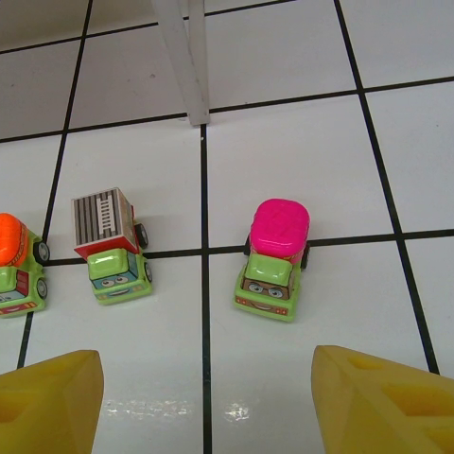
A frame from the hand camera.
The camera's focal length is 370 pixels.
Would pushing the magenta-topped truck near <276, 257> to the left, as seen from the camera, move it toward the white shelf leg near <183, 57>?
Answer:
Yes
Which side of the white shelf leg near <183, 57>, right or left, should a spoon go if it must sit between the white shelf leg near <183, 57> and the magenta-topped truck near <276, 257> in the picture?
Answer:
Right
